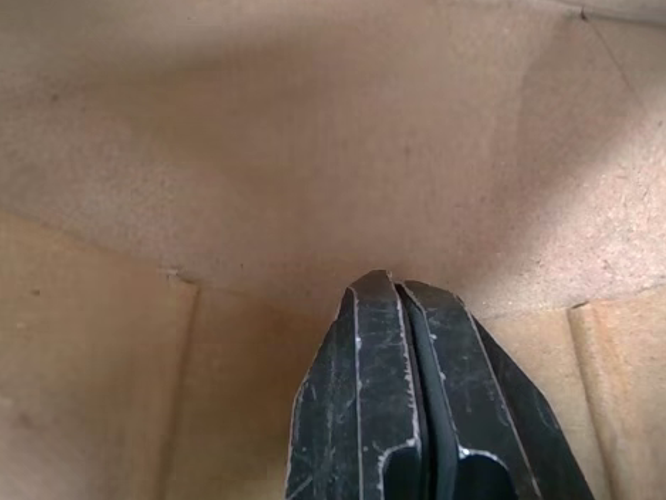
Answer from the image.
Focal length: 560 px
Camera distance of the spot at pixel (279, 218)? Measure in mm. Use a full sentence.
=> From where the picture was taken, the spot at pixel (279, 218) is about 110 millimeters away.
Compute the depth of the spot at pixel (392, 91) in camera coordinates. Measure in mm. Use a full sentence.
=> The picture puts the spot at pixel (392, 91) at a depth of 127 millimeters.
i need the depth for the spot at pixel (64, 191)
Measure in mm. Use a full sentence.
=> The camera sees the spot at pixel (64, 191) at a depth of 103 millimeters.
